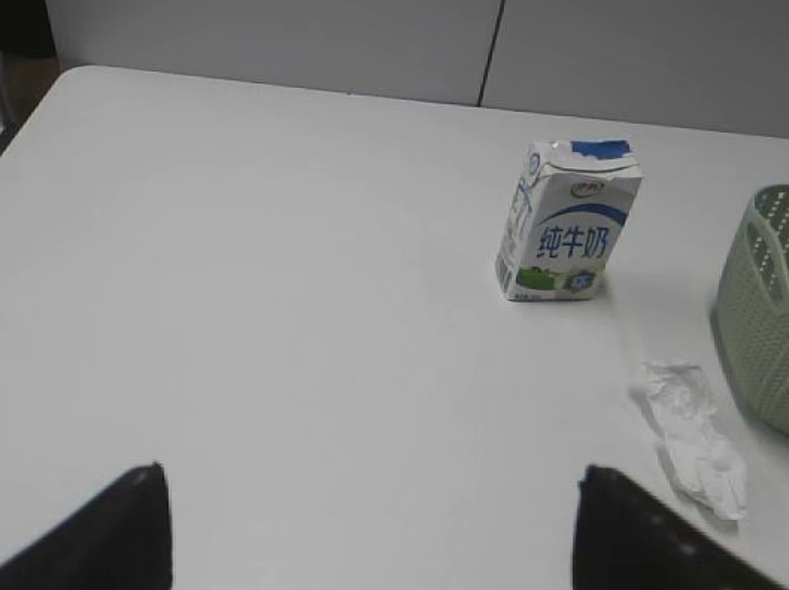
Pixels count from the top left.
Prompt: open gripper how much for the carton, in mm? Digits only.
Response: 73

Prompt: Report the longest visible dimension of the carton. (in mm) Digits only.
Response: 111

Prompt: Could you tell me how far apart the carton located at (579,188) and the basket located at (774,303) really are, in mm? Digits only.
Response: 128

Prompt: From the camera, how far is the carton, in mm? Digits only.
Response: 455

